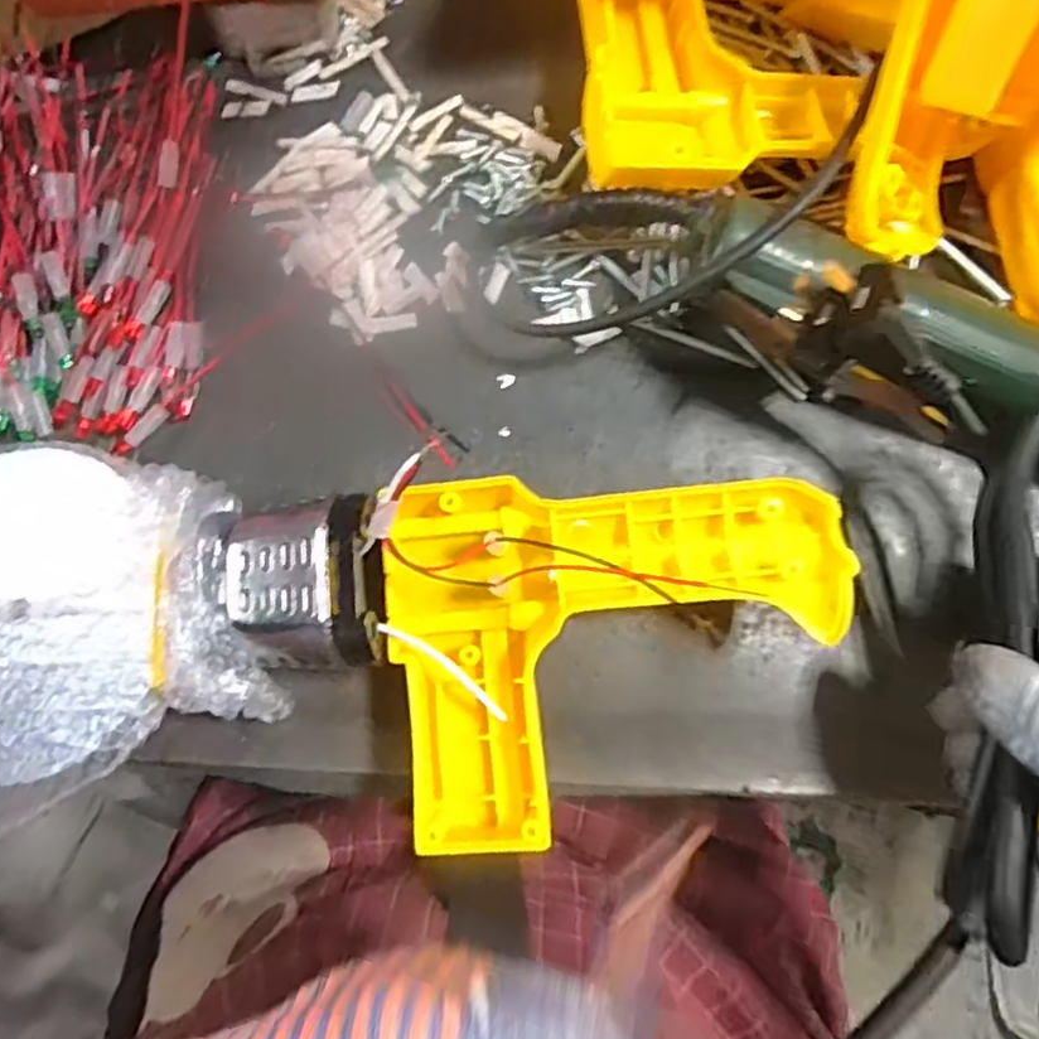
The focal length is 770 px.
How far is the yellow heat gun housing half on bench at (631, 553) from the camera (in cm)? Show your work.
Edges: (377, 627), (851, 627)
True span ~ 16.1 cm
Span in the image = 851 - 377 = 474 px
Distance = focal length * true span / span in the image = 770 * 16.1 / 474 = 26.2 cm
